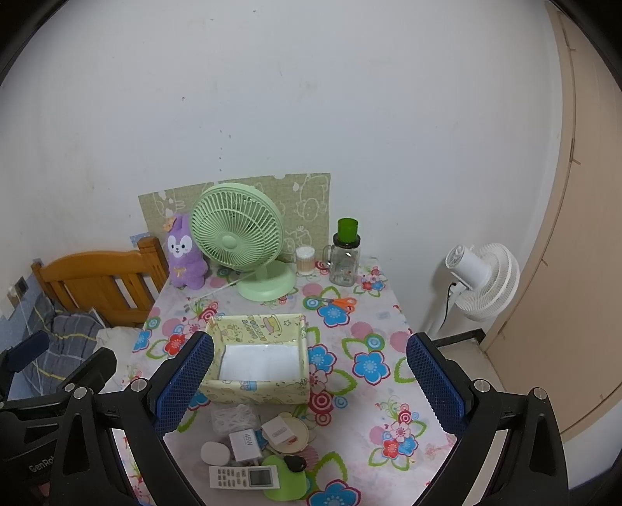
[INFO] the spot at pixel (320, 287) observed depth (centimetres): 67
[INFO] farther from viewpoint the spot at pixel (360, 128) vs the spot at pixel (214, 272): spot at pixel (214, 272)
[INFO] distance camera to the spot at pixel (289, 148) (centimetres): 58
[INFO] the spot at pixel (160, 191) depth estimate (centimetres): 59
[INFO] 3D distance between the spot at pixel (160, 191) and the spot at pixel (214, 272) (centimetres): 32
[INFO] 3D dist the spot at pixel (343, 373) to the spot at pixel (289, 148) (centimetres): 56
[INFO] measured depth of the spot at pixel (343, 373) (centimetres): 45
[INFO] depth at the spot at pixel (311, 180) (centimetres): 64
